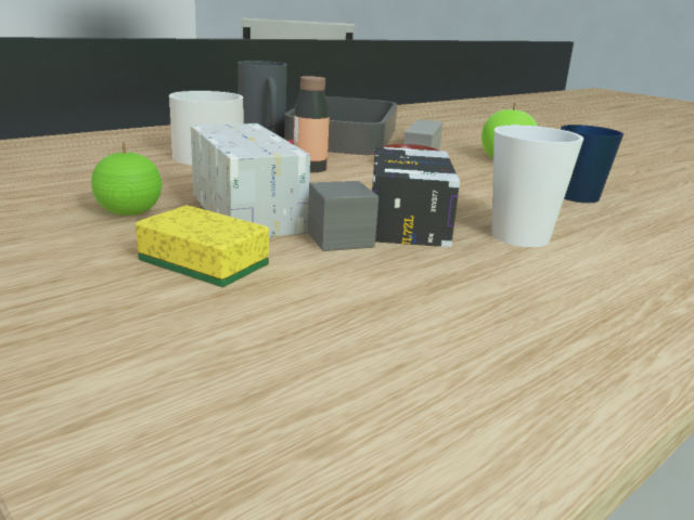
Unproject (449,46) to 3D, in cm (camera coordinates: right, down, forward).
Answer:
(25.6, -53.4, 155.2)

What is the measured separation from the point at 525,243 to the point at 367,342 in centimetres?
24.3

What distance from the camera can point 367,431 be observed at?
315 millimetres

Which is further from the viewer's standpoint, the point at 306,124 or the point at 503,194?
the point at 306,124

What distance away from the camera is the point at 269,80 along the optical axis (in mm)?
889

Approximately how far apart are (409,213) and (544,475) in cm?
29.9

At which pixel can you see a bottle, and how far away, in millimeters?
(312, 121), 756 millimeters

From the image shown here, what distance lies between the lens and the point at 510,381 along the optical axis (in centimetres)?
36.5

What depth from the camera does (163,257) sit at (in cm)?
48.2

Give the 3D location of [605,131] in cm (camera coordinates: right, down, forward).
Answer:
(30.4, -15.1, 73.2)

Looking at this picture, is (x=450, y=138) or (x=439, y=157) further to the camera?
(x=450, y=138)

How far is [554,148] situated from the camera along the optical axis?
1.738 ft

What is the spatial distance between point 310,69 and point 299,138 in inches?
22.77

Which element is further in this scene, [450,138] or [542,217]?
[450,138]

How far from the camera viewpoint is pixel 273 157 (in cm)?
53.5

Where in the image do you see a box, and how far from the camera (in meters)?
[252,176], 0.532 meters

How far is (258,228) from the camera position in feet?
1.60

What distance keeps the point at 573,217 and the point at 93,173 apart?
1.597 feet

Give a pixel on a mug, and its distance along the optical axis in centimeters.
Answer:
[264, 93], 91.4 centimeters

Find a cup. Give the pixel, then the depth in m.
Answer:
(530, 181), 0.546 m

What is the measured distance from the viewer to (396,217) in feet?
1.82
